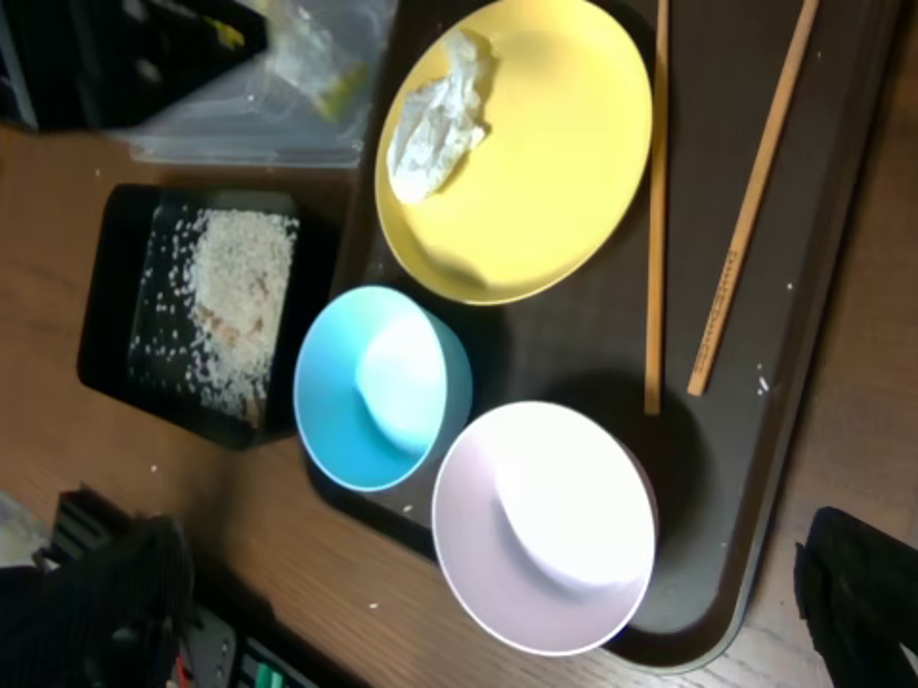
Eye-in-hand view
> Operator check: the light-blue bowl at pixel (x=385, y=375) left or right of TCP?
left
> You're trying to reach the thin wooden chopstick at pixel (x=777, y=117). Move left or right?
right
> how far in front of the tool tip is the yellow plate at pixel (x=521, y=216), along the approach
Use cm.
29.2 cm
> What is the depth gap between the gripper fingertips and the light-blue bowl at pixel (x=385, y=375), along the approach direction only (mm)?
292 mm
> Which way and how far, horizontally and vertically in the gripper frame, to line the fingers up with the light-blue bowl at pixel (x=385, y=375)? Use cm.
6.7 cm left, then 12.0 cm down
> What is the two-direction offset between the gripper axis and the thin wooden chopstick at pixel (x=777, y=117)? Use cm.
13.8 cm right, then 4.6 cm up
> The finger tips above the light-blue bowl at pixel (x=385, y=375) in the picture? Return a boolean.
false
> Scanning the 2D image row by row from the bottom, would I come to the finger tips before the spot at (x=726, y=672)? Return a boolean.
false
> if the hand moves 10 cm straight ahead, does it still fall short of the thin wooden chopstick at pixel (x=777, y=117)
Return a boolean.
true
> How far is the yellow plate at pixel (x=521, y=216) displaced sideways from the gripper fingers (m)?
0.020 m right
